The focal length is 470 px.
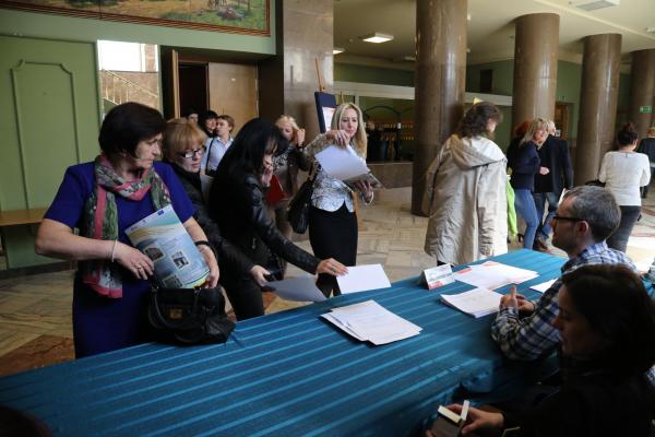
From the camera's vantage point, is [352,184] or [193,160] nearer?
[193,160]

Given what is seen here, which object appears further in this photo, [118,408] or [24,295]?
[24,295]

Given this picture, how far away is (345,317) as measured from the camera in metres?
1.85

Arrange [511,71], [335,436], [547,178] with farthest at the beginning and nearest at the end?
[511,71] → [547,178] → [335,436]

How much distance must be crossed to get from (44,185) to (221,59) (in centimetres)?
298

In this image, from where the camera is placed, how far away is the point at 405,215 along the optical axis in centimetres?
842

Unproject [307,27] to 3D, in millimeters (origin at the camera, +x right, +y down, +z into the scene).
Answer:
(-286, -2697, 6723)

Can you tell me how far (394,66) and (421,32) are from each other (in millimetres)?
9576

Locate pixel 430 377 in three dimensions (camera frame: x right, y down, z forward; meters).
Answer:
(0.32, 0.49, 1.46)

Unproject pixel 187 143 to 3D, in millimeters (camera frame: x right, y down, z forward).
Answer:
(-694, -370, 2350)

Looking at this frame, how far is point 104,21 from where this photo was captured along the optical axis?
17.8 feet

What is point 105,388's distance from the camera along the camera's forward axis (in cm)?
135

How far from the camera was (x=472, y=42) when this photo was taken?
515 inches

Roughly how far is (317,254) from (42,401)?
207 centimetres

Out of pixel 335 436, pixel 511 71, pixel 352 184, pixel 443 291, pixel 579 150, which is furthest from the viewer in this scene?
pixel 511 71

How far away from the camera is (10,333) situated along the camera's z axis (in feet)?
12.0

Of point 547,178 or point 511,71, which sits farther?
point 511,71

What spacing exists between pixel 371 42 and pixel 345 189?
1085 centimetres

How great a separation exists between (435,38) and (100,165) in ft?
23.1

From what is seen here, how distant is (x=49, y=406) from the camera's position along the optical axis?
1266 millimetres

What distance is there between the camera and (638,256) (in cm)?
583

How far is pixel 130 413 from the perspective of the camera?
4.06 feet

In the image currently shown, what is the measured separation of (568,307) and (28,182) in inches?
222
